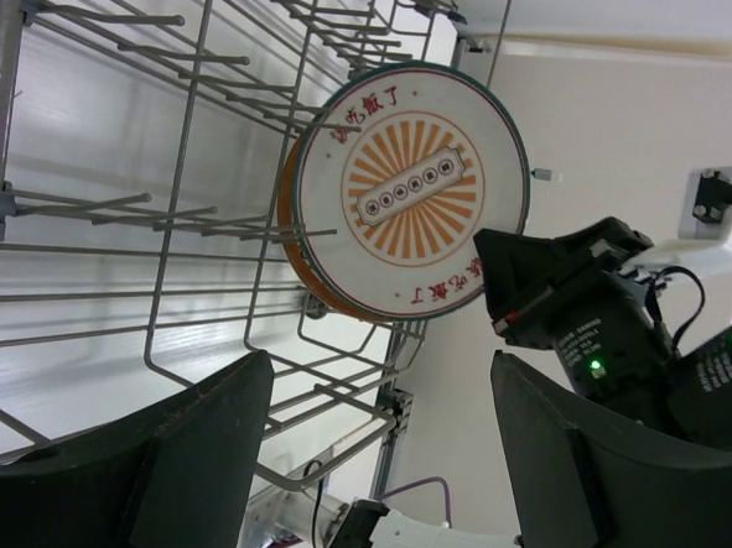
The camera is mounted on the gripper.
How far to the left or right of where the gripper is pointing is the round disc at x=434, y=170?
3.4 cm right
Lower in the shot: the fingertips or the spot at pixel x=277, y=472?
the spot at pixel x=277, y=472
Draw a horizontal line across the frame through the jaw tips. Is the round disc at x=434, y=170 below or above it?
above
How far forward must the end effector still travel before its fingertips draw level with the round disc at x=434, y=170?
23.9 cm
